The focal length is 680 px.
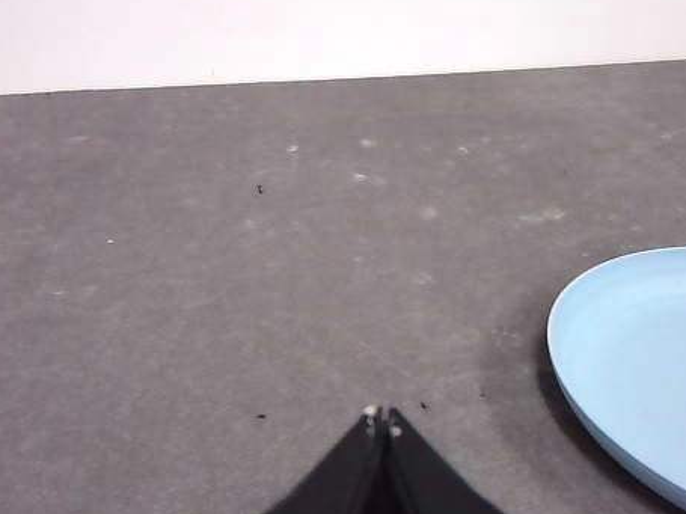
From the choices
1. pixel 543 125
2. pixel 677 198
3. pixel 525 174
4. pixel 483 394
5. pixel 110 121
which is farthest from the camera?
pixel 110 121

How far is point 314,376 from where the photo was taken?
33.0cm

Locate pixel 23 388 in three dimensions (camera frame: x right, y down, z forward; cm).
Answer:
(-15.0, 6.2, 33.1)

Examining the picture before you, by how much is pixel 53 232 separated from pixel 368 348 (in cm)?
24.5

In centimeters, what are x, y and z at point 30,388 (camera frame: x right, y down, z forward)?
(-14.7, 6.2, 33.1)

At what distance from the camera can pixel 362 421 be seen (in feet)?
0.41

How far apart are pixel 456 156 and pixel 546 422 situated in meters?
0.32

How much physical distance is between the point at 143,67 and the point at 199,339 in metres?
0.47

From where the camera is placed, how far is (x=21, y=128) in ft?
2.13

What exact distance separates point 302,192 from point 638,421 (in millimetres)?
302

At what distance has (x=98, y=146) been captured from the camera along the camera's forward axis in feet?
1.99

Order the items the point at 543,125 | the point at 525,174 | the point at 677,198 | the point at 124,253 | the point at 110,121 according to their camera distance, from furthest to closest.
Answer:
the point at 110,121, the point at 543,125, the point at 525,174, the point at 677,198, the point at 124,253

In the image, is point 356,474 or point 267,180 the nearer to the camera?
point 356,474

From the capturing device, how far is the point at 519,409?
0.30 meters

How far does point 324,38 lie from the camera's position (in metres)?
0.75

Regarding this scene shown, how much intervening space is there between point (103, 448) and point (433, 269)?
211 millimetres

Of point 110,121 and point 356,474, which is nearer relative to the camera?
point 356,474

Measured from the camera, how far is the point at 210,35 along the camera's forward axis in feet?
2.41

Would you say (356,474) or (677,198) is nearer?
(356,474)

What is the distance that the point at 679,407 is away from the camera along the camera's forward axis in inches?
11.68

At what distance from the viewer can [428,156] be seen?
571 millimetres

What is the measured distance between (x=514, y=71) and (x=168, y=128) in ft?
1.27

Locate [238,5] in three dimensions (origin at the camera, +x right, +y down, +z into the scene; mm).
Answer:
(-105, -255, 721)
